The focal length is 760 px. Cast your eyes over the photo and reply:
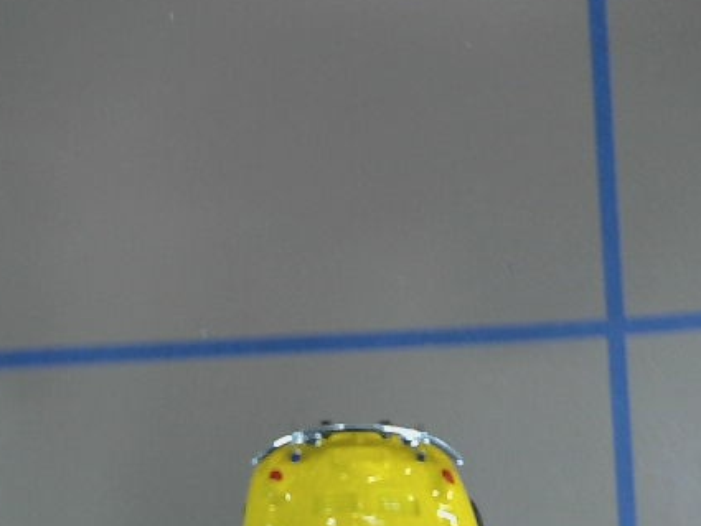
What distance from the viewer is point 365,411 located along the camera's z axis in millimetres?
410

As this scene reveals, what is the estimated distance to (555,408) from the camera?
42.4 cm

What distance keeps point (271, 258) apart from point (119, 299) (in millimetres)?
84

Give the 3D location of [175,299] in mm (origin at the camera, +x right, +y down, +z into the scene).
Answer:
(-94, 19, 402)

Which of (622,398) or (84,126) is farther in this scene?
(622,398)

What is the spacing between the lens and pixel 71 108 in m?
0.402

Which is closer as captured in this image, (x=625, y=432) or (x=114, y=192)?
(x=114, y=192)

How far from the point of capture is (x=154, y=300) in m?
0.401

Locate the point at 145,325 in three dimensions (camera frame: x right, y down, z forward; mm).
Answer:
(-109, 34, 400)

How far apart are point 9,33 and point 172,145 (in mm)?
107

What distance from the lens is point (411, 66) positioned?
0.424 m

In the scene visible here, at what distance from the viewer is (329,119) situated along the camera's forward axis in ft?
1.374

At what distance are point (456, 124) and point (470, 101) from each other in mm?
15

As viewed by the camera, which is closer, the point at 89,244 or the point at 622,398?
the point at 89,244

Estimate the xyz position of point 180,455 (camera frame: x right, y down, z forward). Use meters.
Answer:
(-0.091, 0.103, 0.398)

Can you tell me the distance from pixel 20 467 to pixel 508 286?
281mm

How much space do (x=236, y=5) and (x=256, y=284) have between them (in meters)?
0.151

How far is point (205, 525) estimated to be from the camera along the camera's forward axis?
39.7 centimetres

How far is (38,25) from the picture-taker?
1.330 ft

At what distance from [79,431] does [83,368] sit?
0.110ft

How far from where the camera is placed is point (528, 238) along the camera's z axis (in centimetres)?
43.0
